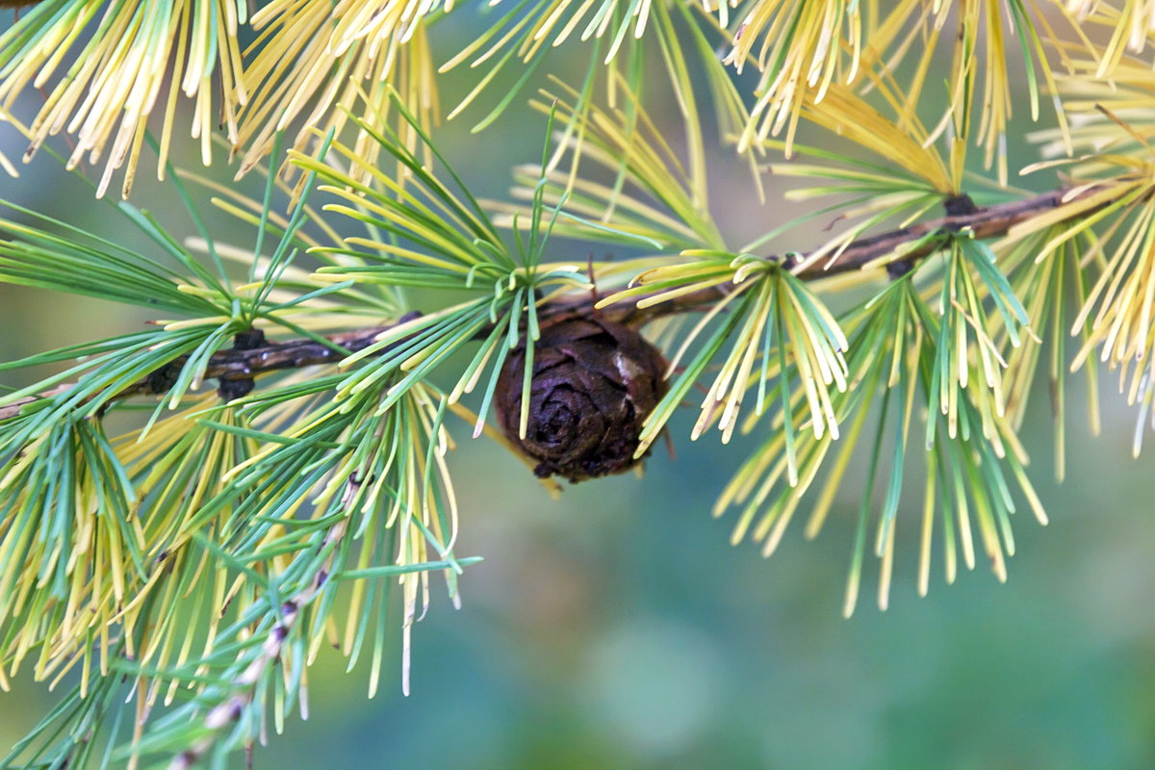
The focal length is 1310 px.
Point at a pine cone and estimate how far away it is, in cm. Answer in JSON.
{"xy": [582, 396], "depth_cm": 16.5}
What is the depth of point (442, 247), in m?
0.167
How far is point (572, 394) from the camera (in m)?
0.165
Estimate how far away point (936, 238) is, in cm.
17.4
